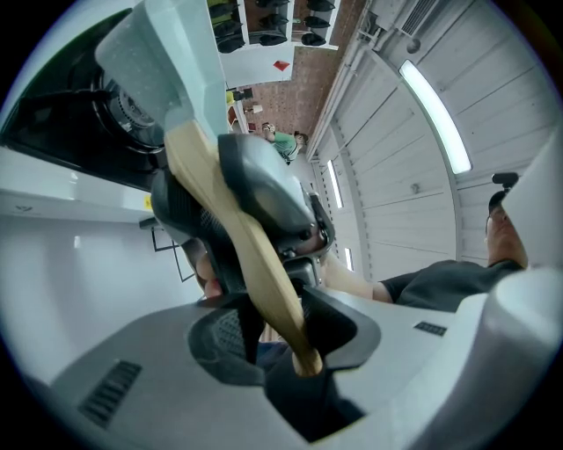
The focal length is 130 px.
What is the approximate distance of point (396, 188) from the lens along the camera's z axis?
1.621 metres

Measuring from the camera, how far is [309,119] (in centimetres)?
278.1

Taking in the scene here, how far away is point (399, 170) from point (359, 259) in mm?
2062

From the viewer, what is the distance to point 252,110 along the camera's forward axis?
214.6 cm

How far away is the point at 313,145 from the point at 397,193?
107.03 inches

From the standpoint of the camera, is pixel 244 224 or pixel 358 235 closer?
pixel 244 224

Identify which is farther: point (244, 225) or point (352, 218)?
point (352, 218)

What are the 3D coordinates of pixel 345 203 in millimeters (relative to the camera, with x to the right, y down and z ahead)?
(1588, -528, 3138)

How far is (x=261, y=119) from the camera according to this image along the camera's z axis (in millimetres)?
2531

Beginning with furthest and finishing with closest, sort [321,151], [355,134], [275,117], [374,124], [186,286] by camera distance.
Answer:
[321,151]
[275,117]
[355,134]
[374,124]
[186,286]

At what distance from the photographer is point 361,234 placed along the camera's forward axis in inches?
102.87

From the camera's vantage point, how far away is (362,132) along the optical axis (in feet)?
6.415

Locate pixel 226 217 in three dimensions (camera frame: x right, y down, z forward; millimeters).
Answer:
(-32, -4, 72)

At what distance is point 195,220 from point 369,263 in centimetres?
332.8

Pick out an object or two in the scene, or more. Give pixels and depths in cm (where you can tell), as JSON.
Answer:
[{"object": "handle", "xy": [251, 255], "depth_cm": 7.3}, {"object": "pan", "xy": [168, 52]}]

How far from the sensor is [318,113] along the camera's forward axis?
258.1cm

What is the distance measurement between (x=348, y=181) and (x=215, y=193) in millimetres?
3119

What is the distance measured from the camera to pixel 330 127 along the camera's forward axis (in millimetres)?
2694
